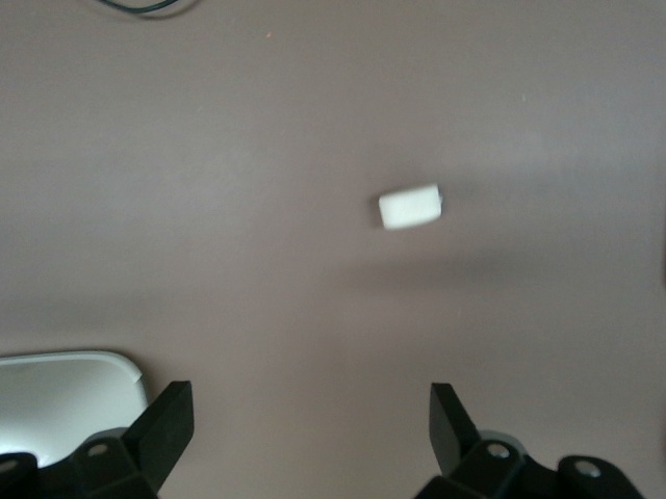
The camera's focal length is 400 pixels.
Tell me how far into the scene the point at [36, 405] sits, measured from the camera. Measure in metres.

0.390 m.

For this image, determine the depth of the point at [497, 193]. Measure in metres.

0.447 m.

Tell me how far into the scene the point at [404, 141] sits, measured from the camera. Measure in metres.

0.436 m.

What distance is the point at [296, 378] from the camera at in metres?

0.475 m.

